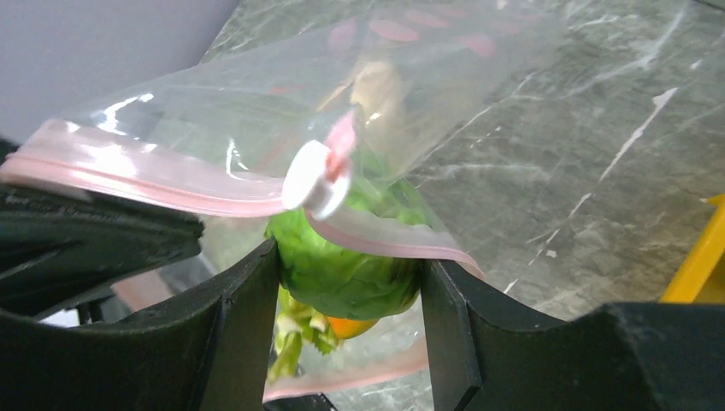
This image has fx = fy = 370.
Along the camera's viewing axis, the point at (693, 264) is 10 in out.
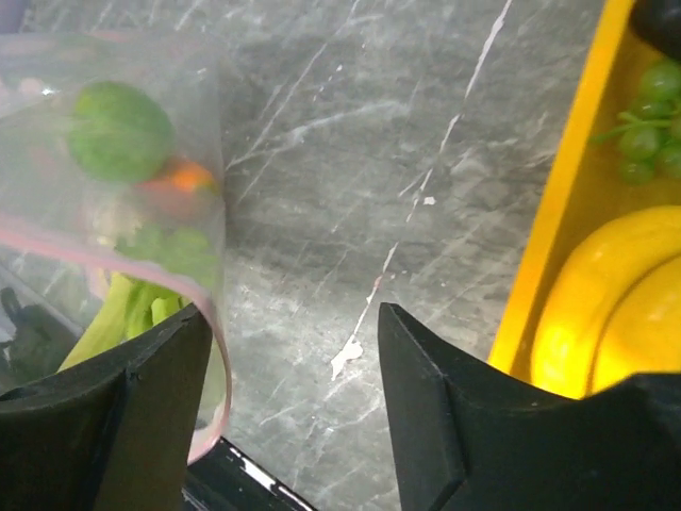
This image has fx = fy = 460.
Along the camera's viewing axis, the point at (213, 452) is 16 in out.
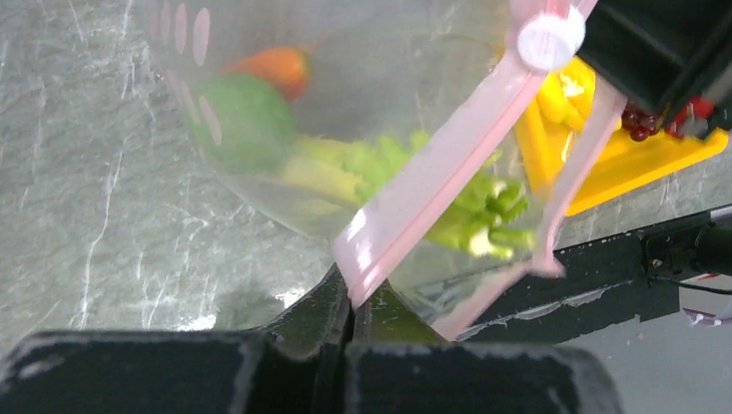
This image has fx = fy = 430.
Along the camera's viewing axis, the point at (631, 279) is 21 in out.
